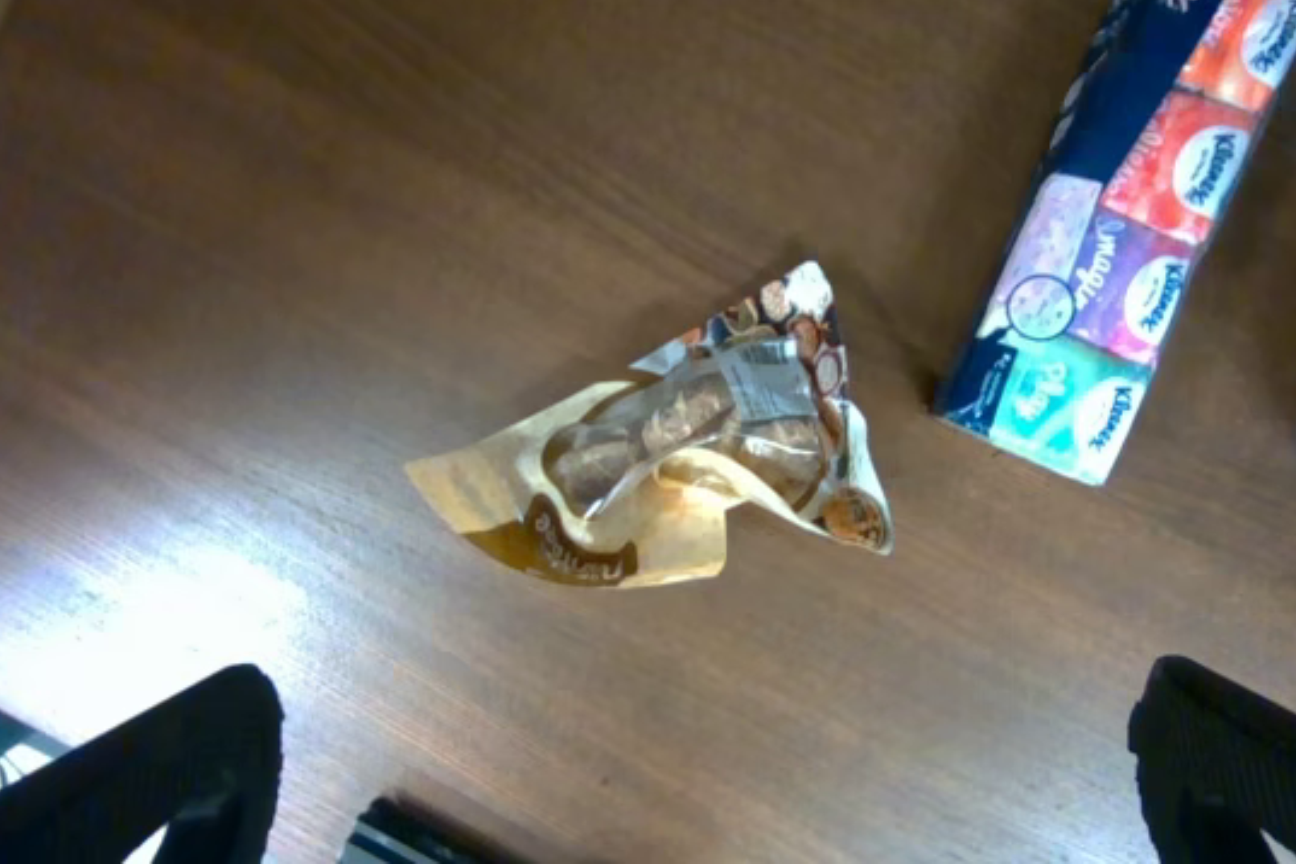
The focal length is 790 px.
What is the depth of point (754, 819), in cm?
40.5
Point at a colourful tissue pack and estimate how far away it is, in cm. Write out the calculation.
Position in the image: (1188, 59)
Endpoints: (1040, 169), (1208, 243)
Size in pixels = √((1208 − 1040)² + (243 − 169)²) = 184 px
Real size ≈ 7.4 cm
Distance = focal length × real size / size in pixels = 790 × 7.4 / 184 = 31.8 cm
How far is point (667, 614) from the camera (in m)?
0.400
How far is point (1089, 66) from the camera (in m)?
0.342
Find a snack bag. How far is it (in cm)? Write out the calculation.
Position in the image: (592, 493)
Endpoints: (522, 571), (852, 405)
Size in pixels = √((852 − 522)² + (571 − 405)²) = 369 px
Real size ≈ 16.2 cm
Distance = focal length × real size / size in pixels = 790 × 16.2 / 369 = 34.7 cm
